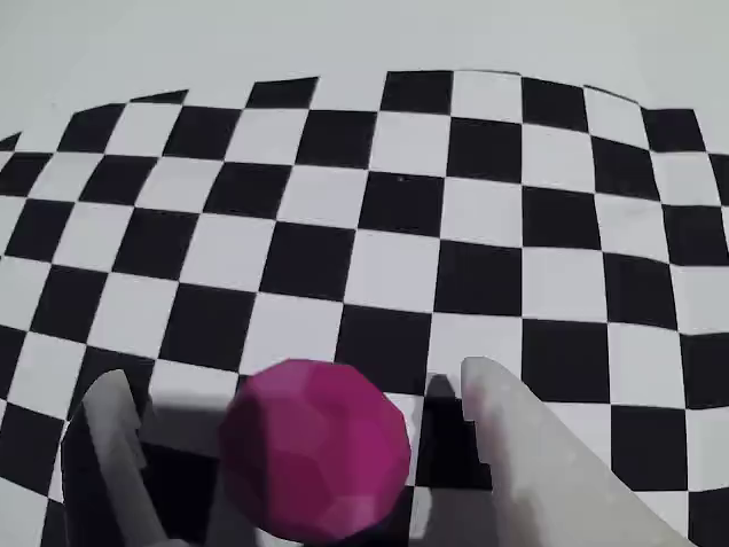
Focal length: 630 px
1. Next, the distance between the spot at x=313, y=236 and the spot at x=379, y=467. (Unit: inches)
2.7 inches
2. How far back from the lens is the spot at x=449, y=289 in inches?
5.6 inches
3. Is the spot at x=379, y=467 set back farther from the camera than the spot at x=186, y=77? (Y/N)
N
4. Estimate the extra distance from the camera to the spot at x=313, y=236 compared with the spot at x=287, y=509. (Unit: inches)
2.3 inches
